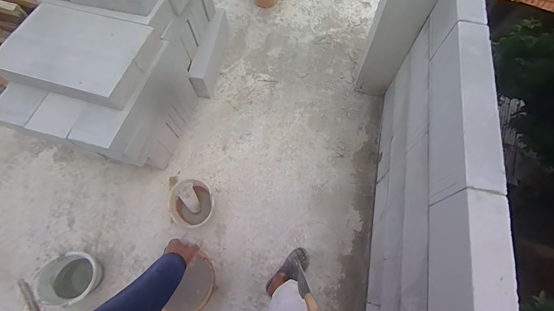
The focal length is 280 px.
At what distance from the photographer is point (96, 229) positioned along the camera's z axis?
1.59m

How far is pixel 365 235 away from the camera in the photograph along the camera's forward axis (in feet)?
4.83

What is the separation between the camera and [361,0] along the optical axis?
2.30 m

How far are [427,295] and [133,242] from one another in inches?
57.16

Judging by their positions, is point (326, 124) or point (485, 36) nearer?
point (485, 36)

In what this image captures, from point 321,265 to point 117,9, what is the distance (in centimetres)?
160.5

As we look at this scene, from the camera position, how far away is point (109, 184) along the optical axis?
5.662 feet

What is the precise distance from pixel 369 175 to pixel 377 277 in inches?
22.91

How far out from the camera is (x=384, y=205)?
1.34 meters

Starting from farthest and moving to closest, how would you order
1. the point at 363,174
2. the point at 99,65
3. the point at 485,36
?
the point at 363,174 → the point at 99,65 → the point at 485,36

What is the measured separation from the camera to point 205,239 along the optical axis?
1510 mm

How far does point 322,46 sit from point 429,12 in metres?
0.90

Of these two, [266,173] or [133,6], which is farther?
[266,173]

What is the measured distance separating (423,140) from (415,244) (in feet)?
1.24

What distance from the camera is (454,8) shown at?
3.228 ft

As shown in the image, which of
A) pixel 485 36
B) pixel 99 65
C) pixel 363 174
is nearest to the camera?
pixel 485 36

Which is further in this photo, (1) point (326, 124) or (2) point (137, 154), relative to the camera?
(1) point (326, 124)

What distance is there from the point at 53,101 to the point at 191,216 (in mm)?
814

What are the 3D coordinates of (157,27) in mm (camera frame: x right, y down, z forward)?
(-589, -635, 1383)

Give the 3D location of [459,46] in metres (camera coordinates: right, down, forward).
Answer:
(0.593, -0.353, 0.876)

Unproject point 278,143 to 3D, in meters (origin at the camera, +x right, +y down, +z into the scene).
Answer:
(0.009, -0.077, 1.729)

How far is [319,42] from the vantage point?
2077 mm

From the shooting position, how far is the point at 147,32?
127.8 cm
